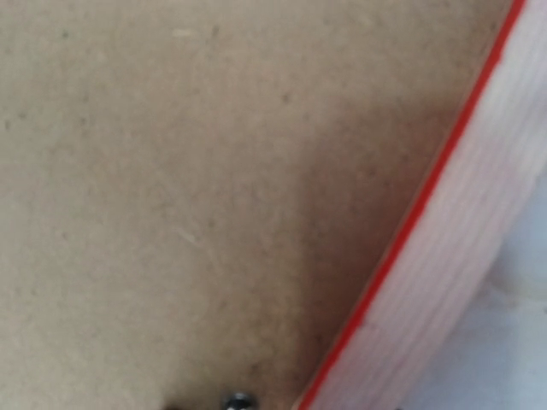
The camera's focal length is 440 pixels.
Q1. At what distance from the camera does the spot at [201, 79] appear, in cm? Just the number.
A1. 7.8

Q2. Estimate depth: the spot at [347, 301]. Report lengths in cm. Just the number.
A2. 8.4

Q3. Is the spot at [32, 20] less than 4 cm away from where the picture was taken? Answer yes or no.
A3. No

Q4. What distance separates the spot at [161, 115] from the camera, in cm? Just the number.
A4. 8.0

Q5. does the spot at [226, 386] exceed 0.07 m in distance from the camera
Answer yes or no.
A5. Yes

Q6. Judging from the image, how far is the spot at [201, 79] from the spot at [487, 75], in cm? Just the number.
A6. 5.0

